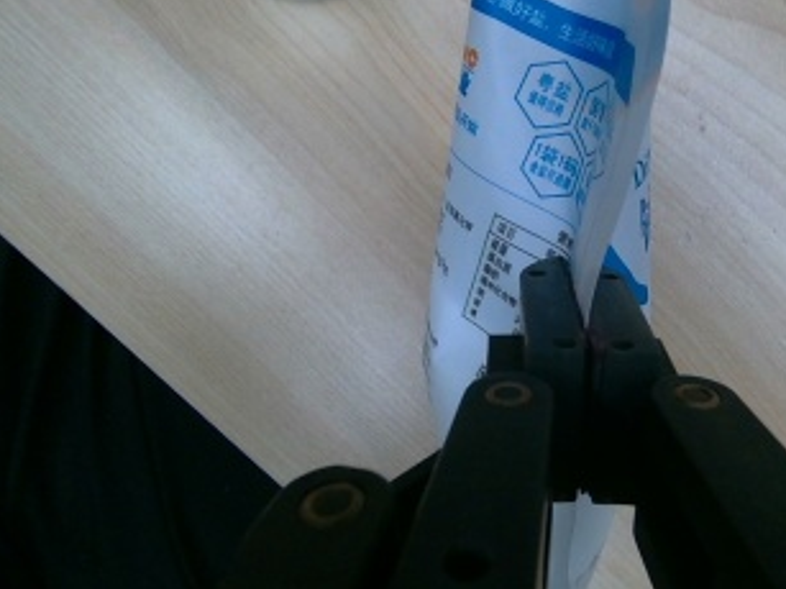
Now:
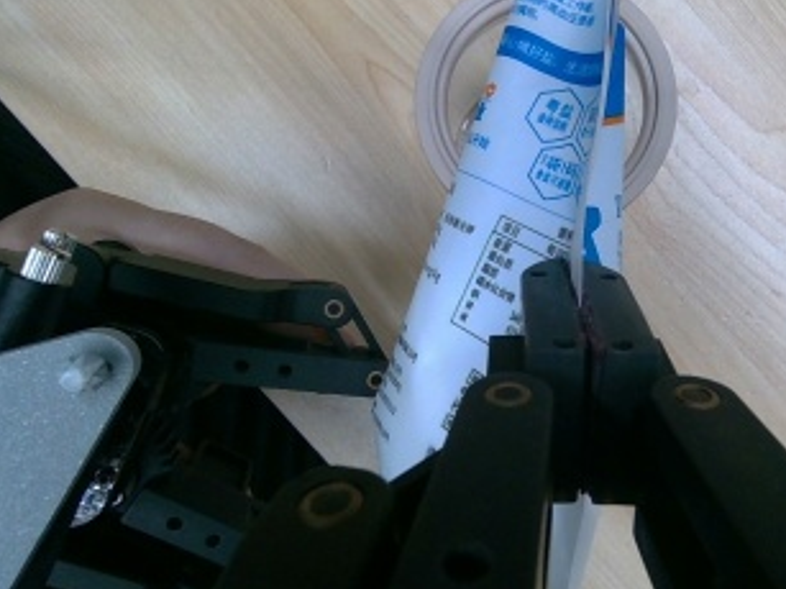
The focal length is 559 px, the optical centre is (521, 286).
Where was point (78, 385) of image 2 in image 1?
out of view
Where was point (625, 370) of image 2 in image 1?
on the gripper
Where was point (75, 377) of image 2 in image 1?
out of view
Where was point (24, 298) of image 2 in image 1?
moved
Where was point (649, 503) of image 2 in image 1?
on the gripper
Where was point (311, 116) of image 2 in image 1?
out of view
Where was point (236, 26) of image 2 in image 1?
out of view
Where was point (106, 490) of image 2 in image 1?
out of view
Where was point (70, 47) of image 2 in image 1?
out of view
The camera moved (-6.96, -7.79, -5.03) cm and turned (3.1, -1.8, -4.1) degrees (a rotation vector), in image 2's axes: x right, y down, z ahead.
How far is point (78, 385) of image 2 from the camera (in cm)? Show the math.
Same point in image 1: out of view, so can't triangulate
Depth: about 8.0 cm
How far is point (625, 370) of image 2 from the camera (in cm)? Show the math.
Same point in image 1: it moves with the camera, so can't triangulate
Depth: about 7.9 cm
